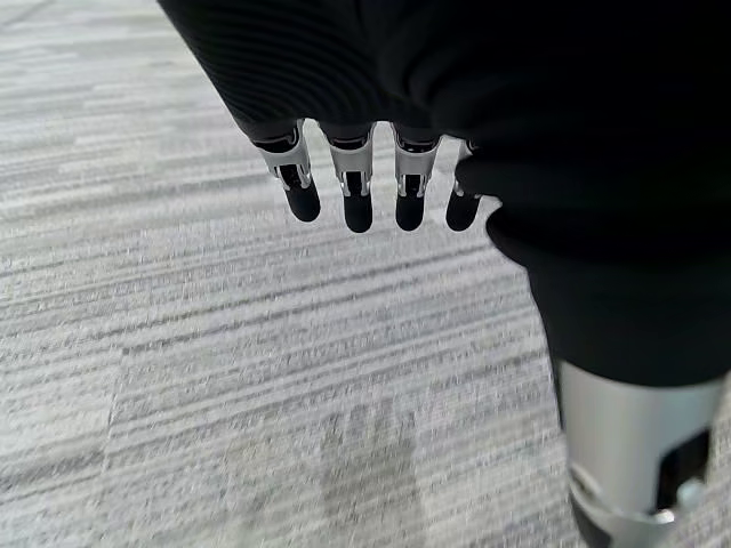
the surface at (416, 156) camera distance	15.1 centimeters
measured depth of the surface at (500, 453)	27.8 centimeters
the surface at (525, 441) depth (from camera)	28.5 centimeters
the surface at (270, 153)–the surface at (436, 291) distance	29.5 centimeters
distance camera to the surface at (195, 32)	7.0 centimeters
